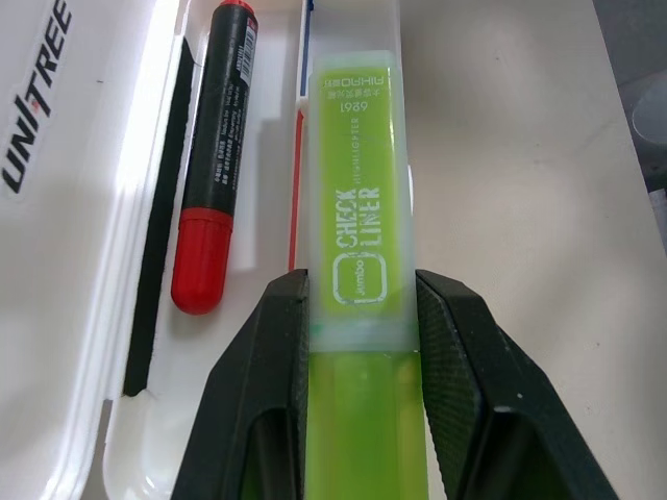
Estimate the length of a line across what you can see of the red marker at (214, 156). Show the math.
Real size ≈ 1.8 cm
Edges: (191, 153), (240, 160)
Size in pixels = √((240 − 191)² + (160 − 153)²) = 49 px
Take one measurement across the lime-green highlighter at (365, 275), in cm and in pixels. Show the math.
Real size ≈ 2.4 cm
Edges: (309, 275), (414, 275)
Size in pixels = 414 − 309 = 105 px
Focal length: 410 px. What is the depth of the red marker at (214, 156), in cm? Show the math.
Distance = focal length × real size / size in pixels = 410 × 1.8 / 49 = 15.1 cm
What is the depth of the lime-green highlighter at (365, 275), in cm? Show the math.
Distance = focal length × real size / size in pixels = 410 × 2.4 / 105 = 9.4 cm
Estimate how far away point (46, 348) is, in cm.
10.0
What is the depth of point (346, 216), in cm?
9.6
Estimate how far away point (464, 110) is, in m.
0.184
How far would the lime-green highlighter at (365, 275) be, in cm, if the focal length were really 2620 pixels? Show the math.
Distance = focal length × real size / size in pixels = 2620 × 2.4 / 105 = 59.9 cm
